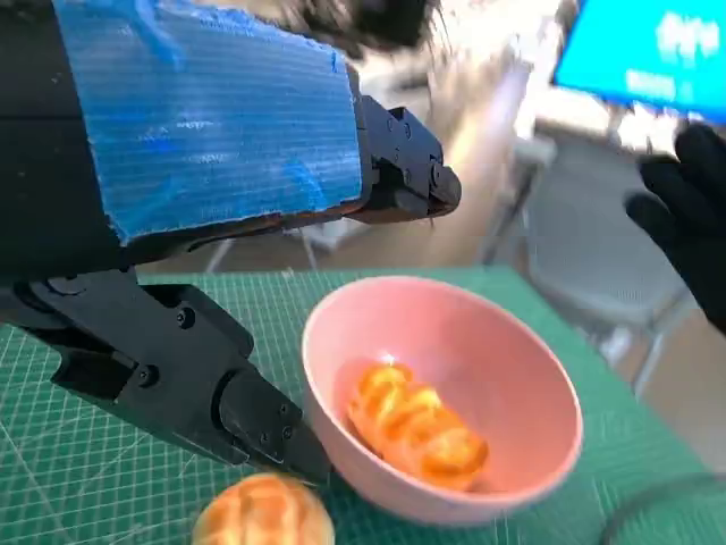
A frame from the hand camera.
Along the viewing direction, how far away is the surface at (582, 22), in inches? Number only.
41.7
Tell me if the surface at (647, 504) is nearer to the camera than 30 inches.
yes
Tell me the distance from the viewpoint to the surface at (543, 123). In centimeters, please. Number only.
115.0
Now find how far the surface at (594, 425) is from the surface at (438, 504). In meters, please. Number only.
0.262
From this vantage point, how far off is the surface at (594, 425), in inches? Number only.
16.6
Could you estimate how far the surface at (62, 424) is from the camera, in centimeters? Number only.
31.2
